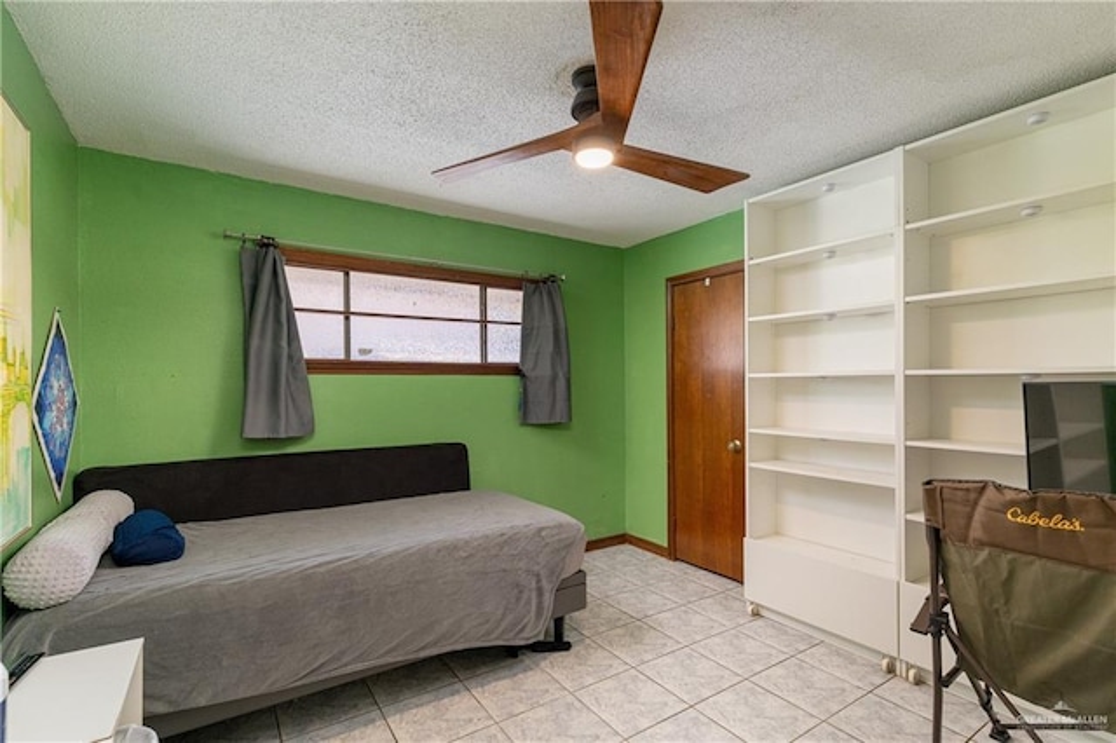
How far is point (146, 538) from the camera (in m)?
2.059
